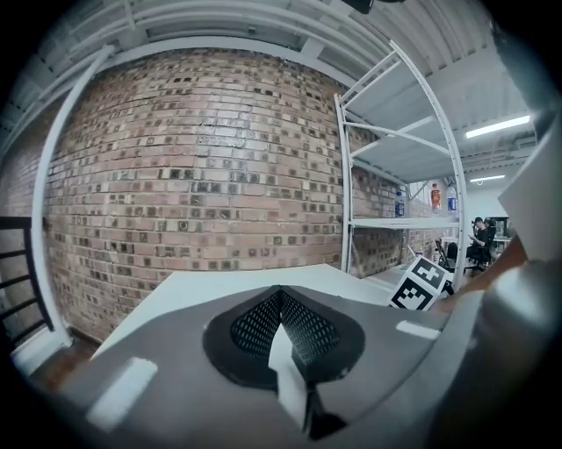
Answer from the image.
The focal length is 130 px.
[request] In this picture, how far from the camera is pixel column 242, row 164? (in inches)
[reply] That's 24.4in.
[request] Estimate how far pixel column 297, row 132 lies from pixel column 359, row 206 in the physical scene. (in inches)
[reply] Around 26.5in, point to point.
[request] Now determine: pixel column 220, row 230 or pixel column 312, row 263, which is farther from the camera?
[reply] Pixel column 312, row 263, it's more distant.
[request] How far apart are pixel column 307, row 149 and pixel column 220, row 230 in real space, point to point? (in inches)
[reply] 26.6in or so.
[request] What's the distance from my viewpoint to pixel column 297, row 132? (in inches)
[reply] Maybe 28.4in.
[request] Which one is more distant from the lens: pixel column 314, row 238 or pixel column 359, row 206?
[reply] Pixel column 359, row 206 is deeper.
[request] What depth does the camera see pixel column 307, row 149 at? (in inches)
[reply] It's about 29.2in away.
